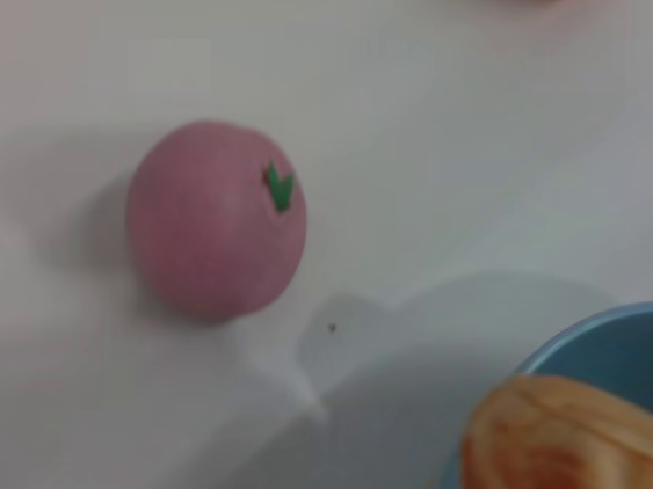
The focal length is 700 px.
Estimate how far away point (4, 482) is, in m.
0.23
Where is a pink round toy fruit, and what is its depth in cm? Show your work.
Position in the image: (217, 209)
Opposite edges: (216, 122), (216, 319)
Apparent size = 319 - 122 = 197 px
Physical size ≈ 6.2 cm
Depth = focal length * physical size / apparent size = 700 * 6.2 / 197 = 22.0 cm
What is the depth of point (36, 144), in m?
0.26
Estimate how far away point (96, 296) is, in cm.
24.5
